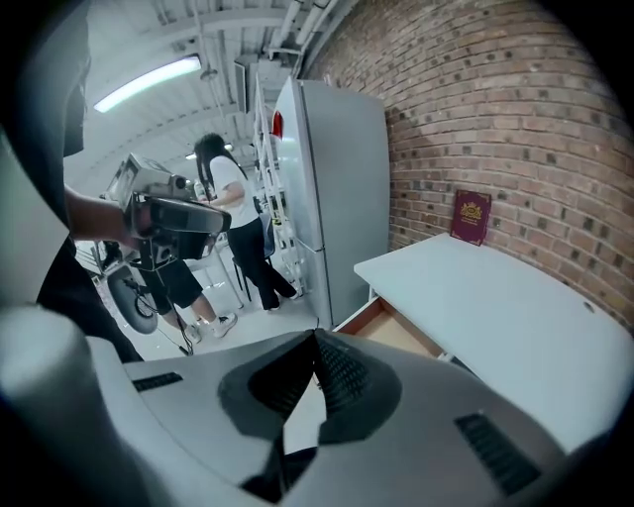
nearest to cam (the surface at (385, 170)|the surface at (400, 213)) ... surface at (385, 170)
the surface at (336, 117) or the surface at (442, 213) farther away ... surface at (442, 213)
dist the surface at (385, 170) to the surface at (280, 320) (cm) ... 106.5
